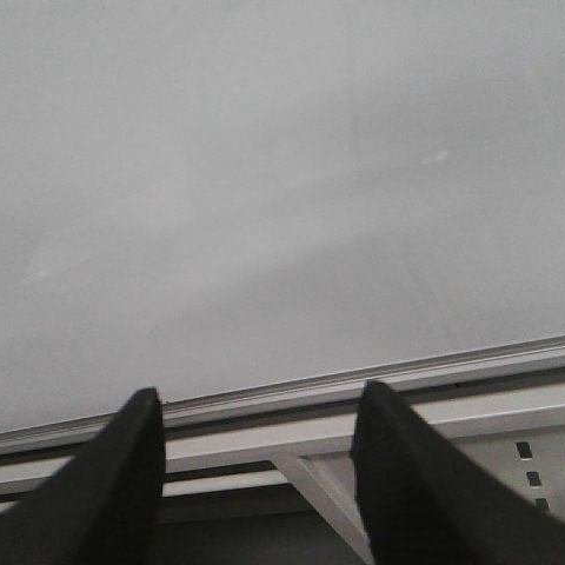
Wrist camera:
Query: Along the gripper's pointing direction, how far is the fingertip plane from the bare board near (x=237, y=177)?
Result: around 12.5 centimetres
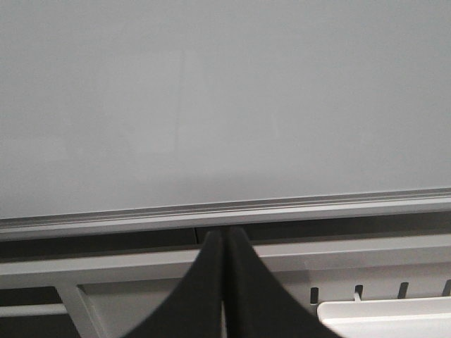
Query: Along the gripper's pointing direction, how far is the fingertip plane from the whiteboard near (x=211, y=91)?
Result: around 13.0 centimetres
